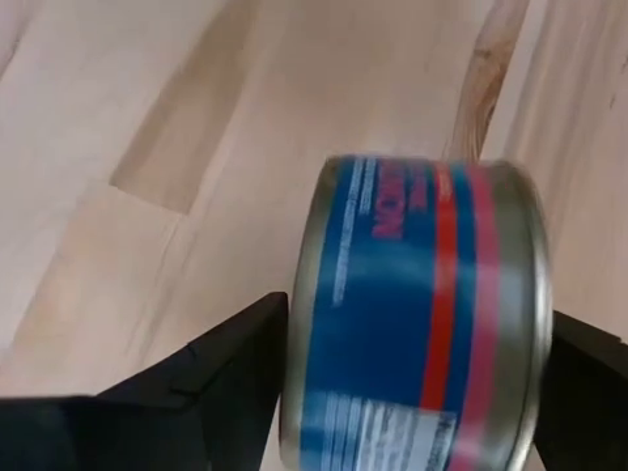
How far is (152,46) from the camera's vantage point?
167 millimetres

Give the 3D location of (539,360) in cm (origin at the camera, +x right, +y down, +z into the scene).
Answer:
(3.9, 2.2, 7.0)

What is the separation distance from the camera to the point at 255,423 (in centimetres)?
8.2

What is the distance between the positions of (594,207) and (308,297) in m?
0.14

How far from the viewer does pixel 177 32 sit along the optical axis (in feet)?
0.55

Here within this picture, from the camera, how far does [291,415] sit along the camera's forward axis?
0.08 meters

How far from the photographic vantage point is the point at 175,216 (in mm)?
158

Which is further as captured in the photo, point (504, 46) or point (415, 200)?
point (504, 46)

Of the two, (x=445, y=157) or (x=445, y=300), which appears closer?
(x=445, y=300)

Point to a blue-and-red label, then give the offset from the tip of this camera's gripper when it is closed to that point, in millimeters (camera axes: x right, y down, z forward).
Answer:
(420,313), offset (-3, -5, -36)

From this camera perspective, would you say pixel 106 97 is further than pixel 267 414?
Yes

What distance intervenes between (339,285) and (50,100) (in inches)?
5.80

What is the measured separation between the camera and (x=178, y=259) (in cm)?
15.6

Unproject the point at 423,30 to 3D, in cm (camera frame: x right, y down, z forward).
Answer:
(4.4, -8.2, 16.5)

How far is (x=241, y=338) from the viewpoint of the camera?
7.9cm

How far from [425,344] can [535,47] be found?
0.15m

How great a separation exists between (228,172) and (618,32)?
6.66 inches

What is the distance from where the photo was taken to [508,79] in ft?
0.53
